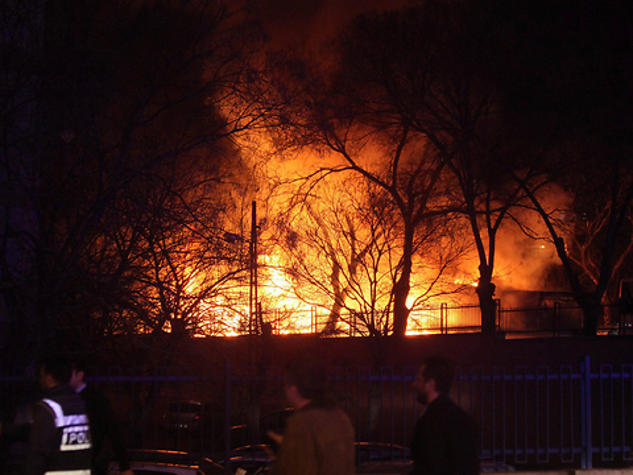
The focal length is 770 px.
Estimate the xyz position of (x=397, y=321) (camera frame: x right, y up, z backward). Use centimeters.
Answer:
(253, -262, -2412)

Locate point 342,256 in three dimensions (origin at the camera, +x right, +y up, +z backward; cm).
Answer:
(79, -59, -2380)

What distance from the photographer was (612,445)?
914 centimetres

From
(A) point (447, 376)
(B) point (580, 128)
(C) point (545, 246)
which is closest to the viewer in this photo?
(A) point (447, 376)

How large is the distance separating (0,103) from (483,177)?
1962 cm

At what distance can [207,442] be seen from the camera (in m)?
17.1

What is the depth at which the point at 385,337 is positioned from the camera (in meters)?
23.3

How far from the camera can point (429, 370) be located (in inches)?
183

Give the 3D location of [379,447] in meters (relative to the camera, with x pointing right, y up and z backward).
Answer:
(0.75, -2.53, -9.28)

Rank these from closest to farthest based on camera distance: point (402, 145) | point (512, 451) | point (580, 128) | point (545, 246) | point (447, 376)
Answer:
point (447, 376) → point (512, 451) → point (580, 128) → point (402, 145) → point (545, 246)

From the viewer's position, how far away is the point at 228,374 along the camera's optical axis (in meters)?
8.35

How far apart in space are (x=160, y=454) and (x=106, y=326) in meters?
4.25

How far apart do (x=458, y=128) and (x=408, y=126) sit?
1.65 m

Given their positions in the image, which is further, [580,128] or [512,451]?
[580,128]

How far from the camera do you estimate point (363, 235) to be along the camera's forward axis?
79.6 feet

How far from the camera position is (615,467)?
9.37 metres

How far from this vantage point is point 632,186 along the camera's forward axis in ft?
75.9

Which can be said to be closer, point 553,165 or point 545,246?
point 553,165

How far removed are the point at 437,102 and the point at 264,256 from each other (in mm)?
14491

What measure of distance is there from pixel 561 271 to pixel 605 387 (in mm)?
27560

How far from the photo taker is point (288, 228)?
64.7ft

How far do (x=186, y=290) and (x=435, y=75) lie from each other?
1571 centimetres

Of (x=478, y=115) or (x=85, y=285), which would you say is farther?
(x=478, y=115)
